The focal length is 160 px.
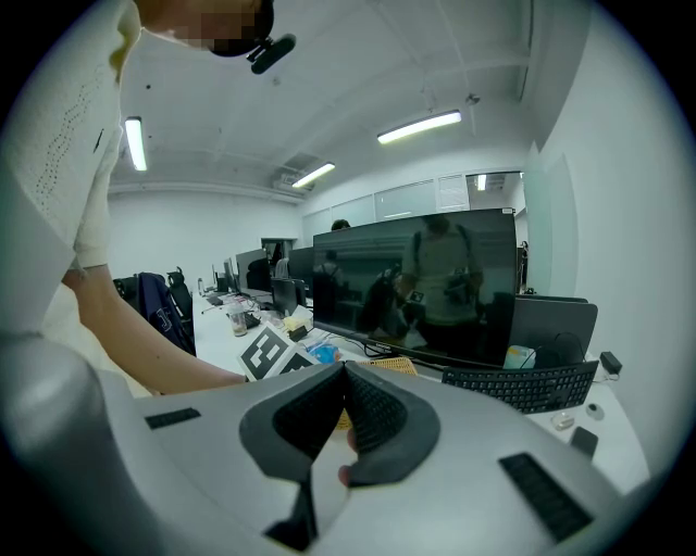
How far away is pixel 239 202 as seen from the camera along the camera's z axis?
3.246m

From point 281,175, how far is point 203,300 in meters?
3.395

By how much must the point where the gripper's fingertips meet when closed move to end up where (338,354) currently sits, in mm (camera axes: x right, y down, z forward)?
(-27, 227, 469)

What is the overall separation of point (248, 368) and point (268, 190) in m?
4.307

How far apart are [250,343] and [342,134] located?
372.3 cm

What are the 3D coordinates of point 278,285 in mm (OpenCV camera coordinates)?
(-446, 36, 1010)

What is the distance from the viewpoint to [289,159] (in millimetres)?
3018

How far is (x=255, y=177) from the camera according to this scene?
3242mm

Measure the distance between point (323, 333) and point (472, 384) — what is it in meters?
0.641

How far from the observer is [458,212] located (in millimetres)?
315

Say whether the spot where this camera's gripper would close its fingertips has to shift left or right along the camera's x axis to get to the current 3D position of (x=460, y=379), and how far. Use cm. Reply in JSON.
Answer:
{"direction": "right", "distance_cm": 24.7}

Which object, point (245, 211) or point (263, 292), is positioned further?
point (245, 211)

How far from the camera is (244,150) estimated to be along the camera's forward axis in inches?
93.88

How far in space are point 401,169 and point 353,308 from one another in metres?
3.015

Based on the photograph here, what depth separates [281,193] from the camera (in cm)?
362.6

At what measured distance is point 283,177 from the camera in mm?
3275

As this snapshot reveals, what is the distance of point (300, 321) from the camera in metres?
0.817

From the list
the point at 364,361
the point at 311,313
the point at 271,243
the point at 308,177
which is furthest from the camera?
the point at 271,243

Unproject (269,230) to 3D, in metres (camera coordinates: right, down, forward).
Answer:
(-2.022, -1.256, 3.869)

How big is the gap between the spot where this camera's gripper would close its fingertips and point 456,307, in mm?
335

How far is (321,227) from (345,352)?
3765 millimetres

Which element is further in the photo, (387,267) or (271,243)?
(271,243)

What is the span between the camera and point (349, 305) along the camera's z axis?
0.520 m

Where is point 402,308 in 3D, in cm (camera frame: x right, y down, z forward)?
(14.3, 7.7, 40.9)

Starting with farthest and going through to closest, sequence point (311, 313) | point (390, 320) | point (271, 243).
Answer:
1. point (271, 243)
2. point (311, 313)
3. point (390, 320)

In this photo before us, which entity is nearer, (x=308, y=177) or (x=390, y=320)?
(x=390, y=320)

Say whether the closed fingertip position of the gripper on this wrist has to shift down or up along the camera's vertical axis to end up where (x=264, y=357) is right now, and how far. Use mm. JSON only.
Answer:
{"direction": "down", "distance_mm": 33}
